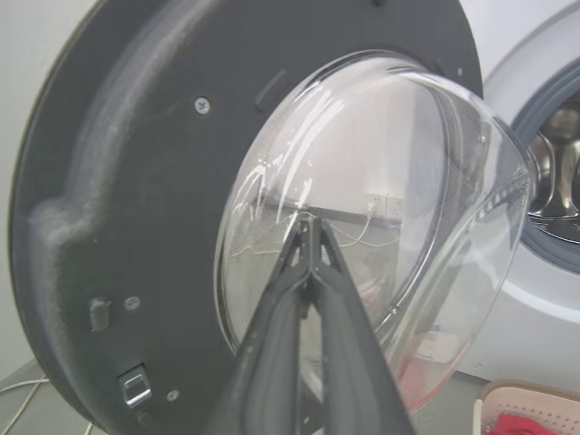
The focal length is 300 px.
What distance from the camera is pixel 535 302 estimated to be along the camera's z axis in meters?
0.455

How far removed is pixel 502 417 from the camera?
0.453m

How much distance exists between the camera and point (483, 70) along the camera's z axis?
13.84 inches

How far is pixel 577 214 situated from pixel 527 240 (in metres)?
0.419

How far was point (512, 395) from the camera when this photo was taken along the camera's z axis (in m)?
0.445

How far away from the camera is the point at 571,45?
12.16 inches

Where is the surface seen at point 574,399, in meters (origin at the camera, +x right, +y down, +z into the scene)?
(0.441, 0.286, 0.407)

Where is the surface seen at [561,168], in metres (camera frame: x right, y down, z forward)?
(0.664, -0.120, 0.648)

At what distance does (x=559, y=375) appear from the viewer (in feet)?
1.583

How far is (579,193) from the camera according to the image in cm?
64.9

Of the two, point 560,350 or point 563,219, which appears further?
point 563,219

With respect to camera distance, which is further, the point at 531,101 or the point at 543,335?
the point at 543,335

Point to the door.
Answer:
[113, 212]

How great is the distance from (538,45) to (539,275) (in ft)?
1.135

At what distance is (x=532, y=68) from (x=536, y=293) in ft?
1.167

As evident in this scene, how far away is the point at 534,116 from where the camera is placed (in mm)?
359

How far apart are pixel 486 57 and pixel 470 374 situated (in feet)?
1.959

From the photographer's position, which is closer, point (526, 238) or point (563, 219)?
point (526, 238)
